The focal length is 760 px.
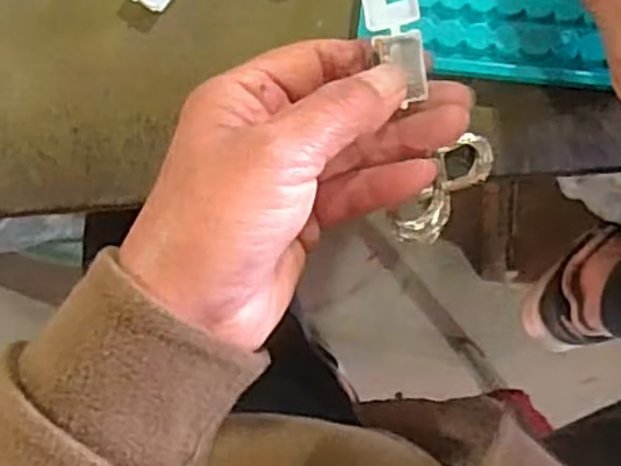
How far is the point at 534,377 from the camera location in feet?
3.147

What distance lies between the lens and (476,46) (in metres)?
0.307

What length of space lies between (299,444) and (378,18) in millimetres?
220

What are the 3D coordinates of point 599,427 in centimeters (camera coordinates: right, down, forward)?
(17.1, 11.4, 46.7)

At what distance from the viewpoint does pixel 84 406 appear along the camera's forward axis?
0.228 metres

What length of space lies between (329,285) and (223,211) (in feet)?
2.545

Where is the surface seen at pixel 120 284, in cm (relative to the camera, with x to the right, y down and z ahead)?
(-5.7, 1.5, 22.6)

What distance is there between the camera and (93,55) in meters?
0.319

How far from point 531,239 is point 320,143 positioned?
2.028ft

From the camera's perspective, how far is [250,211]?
230 millimetres

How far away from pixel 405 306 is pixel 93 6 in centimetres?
73.6

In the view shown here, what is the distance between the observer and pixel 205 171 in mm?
235

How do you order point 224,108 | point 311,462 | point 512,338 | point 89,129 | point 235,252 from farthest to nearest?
point 512,338, point 311,462, point 89,129, point 224,108, point 235,252

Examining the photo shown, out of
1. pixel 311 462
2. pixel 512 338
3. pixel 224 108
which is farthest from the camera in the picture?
pixel 512 338

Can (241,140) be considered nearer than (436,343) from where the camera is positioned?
Yes

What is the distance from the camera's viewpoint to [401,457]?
370 mm

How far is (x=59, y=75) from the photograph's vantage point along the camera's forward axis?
0.319 metres

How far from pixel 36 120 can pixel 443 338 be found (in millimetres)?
753

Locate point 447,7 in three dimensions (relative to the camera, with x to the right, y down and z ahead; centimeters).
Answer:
(5.6, -9.2, 30.7)

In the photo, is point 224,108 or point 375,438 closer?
point 224,108

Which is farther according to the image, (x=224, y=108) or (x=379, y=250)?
(x=379, y=250)

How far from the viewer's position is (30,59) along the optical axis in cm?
31.9

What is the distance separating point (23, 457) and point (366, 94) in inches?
6.15
